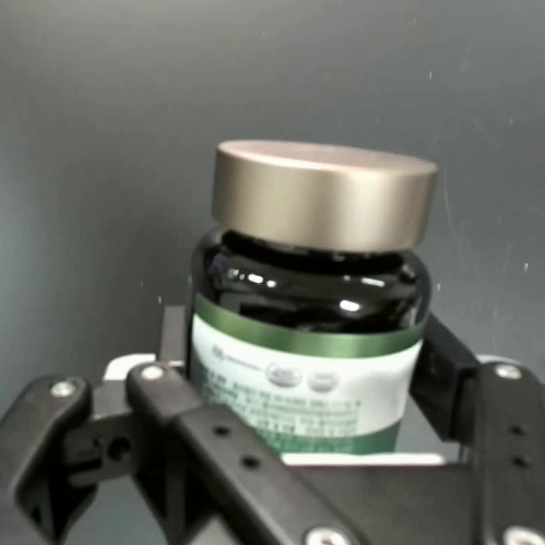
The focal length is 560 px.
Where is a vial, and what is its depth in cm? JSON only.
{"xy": [311, 282], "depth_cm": 12.6}
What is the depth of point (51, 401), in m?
0.11
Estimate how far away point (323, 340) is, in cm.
12.5
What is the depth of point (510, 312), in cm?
32.4
